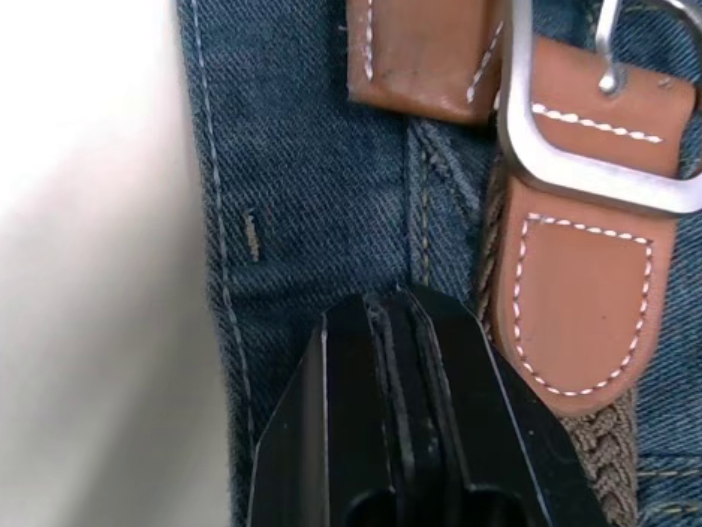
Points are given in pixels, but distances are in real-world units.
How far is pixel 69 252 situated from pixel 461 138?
0.241 ft

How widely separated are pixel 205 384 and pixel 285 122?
0.049 meters

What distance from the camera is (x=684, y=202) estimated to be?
101mm

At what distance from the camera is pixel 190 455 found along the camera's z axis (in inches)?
3.98

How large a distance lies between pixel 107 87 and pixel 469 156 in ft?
0.227

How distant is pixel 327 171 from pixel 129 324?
0.045 meters

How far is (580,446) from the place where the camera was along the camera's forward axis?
0.098m

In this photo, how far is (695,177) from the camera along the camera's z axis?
0.103 meters

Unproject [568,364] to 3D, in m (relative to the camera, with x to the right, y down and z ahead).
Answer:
(0.036, 0.017, 0.097)

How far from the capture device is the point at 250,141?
10.4 cm

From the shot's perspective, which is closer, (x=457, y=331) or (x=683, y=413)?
(x=457, y=331)

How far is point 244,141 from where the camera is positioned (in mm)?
104

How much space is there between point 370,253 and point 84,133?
58 millimetres

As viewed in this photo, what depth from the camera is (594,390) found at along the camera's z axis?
0.096 m

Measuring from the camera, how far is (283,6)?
0.109 meters

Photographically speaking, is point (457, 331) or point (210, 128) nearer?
point (457, 331)

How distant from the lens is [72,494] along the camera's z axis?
3.87 inches

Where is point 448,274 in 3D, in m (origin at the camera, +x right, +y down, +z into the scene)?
(0.017, 0.002, 0.103)

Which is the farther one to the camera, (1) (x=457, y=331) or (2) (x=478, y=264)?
(2) (x=478, y=264)

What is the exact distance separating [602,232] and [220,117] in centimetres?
6.9

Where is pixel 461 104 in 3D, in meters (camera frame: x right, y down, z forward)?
(0.019, -0.027, 0.102)
